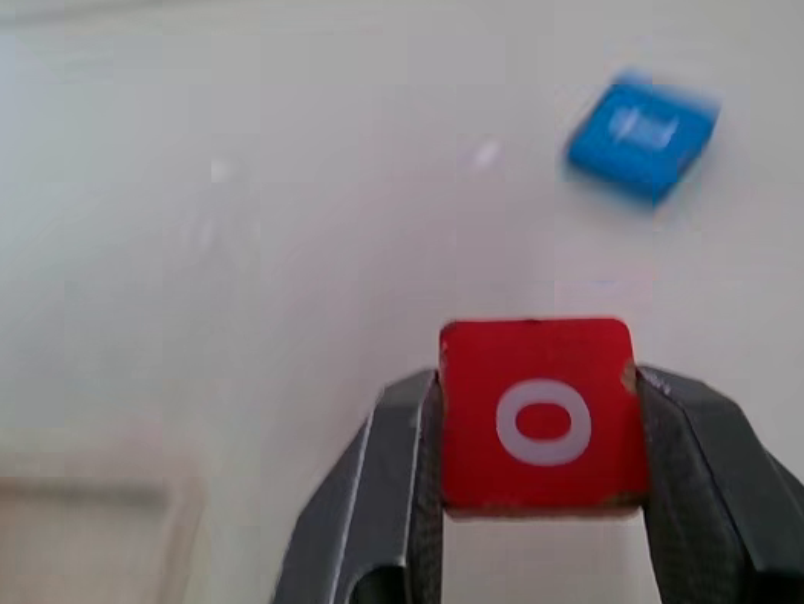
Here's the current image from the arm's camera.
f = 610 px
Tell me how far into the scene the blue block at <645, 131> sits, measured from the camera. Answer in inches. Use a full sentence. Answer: The distance from the camera to the blue block at <645, 131> is 6.5 in.
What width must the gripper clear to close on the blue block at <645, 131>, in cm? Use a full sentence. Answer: To grasp the blue block at <645, 131>, the gripper must open about 3.1 cm.
